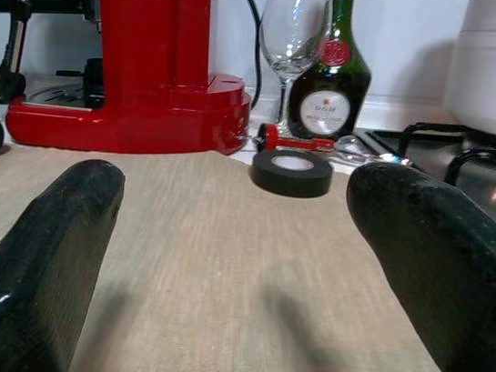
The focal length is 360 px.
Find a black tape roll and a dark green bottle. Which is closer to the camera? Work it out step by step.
Black tape roll: pixel (292, 172), depth ≈ 29.2 cm
Dark green bottle: pixel (332, 71), depth ≈ 40.8 cm
Depths: 29.2 < 40.8
Closer: black tape roll
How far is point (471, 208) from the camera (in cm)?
6.8
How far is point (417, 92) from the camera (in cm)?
50.2
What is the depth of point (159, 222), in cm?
23.4
